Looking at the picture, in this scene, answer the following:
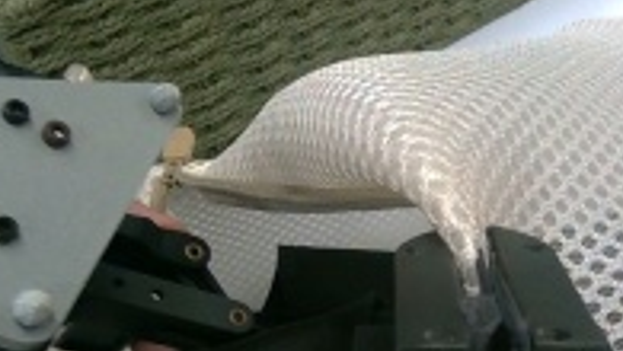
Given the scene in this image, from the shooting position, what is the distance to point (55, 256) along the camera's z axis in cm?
12.7

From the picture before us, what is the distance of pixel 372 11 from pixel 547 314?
28.8 centimetres

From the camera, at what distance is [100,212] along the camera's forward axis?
0.133 metres

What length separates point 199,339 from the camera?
18.7 centimetres

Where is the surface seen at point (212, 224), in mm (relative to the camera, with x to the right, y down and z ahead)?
(-38, 20, 286)

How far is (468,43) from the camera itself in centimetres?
39.6

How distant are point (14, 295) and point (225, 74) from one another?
0.216 metres

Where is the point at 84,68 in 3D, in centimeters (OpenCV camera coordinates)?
(-8.7, -4.1, 29.3)

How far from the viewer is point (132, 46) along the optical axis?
29.9cm

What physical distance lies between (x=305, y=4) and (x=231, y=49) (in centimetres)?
3.9

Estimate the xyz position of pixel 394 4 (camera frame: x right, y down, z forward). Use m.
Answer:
(0.043, -0.085, 0.356)

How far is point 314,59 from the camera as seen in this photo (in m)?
0.350

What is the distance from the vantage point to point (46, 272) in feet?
0.413

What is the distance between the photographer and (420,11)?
36.7 centimetres

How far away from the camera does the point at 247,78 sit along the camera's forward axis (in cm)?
33.6
